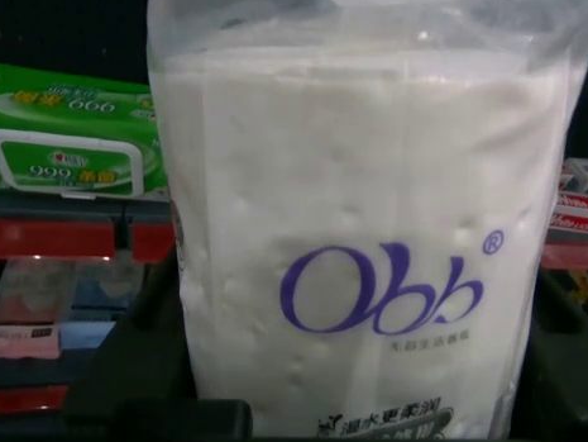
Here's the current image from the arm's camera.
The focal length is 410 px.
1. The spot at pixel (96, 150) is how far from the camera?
About 34.7 cm.
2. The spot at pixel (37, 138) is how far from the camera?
About 33.3 cm.
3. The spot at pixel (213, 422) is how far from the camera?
About 6.5 cm.
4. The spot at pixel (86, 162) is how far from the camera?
About 35.6 cm.
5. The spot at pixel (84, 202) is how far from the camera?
About 39.9 cm.
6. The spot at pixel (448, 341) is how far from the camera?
About 7.0 cm.
